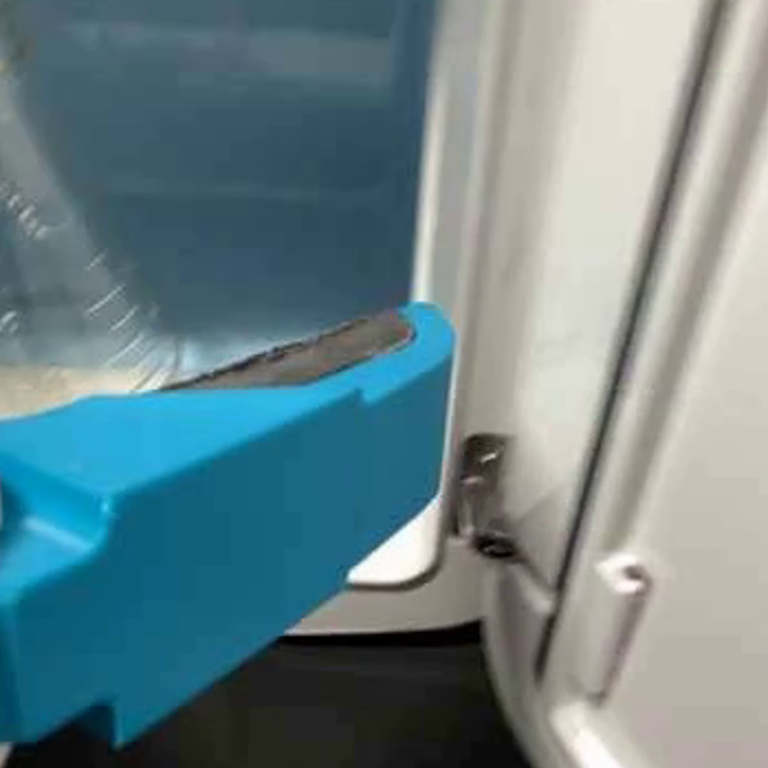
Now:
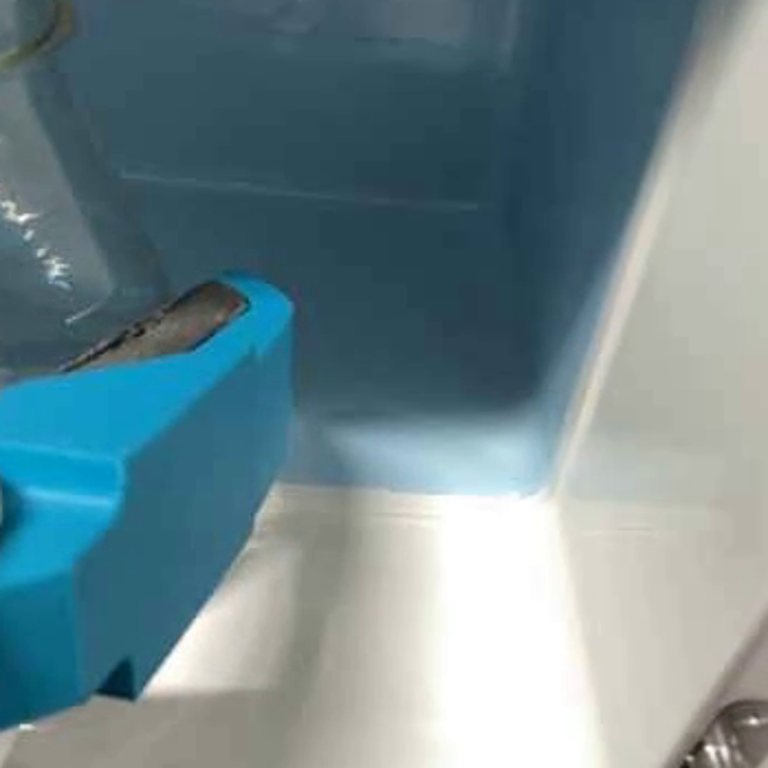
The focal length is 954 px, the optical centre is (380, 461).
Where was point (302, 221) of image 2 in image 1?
[255, 221]
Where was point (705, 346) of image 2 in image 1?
[452, 231]
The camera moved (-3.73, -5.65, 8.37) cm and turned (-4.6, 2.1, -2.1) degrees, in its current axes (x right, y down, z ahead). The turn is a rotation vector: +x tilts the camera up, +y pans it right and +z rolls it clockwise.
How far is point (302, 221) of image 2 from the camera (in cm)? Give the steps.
In image 1: (255, 221)
Lens distortion: small
Without the rotation = (255, 221) rotated by (4.6, -2.1, 2.1) degrees = (226, 131)
Shift in y = 131 − 221 = -90 px
Pixels from centre = 131 − 461 = -330 px
Depth = (focal length × move down − pixels from centre × move ahead) / shift = (954 × (-5.65) − (-330) × 8.37) / (-90) = (-5390.1 − (-2762.1)) / (-90) = -2628 / (-90) = 29.2 cm
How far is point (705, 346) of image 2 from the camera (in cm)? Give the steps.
In image 1: (452, 231)
Lens distortion: small
Without the rotation = (452, 231) rotated by (4.6, -2.1, 2.1) degrees = (428, 151)
Shift in x = 428 − 705 = -277 px
Pixels from centre = 428 − 380 = 48 px
Depth = (focal length × move right − pixels from centre × move ahead) / shift = (954 × (-3.73) − 48 × 8.37) / (-277) = (-3558.42 − 401.76) / (-277) = -3960.18 / (-277) = 14.3 cm
